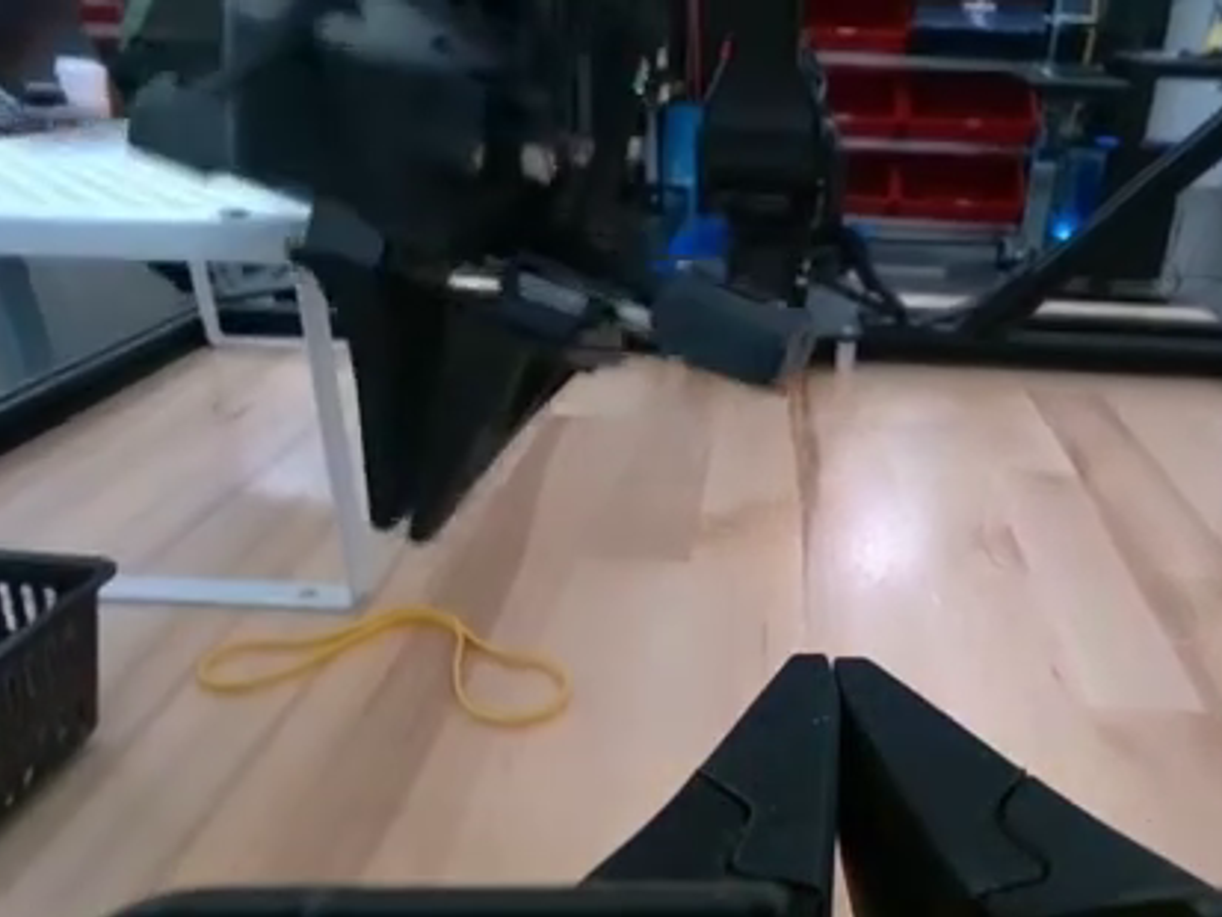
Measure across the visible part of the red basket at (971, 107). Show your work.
True span ≈ 45.0 cm
Opposite edges: (906, 109), (1037, 109)
Apparent span = 1037 - 906 = 131 px
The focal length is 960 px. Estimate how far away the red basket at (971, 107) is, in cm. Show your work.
Distance from the camera = focal length × true span / apparent span = 960 × 45.0 / 131 = 329.8 cm
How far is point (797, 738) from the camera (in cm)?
8.3
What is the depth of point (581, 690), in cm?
31.3
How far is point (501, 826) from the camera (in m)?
0.259
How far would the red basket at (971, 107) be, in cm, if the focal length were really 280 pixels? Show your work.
Distance from the camera = focal length × true span / apparent span = 280 × 45.0 / 131 = 96.2 cm
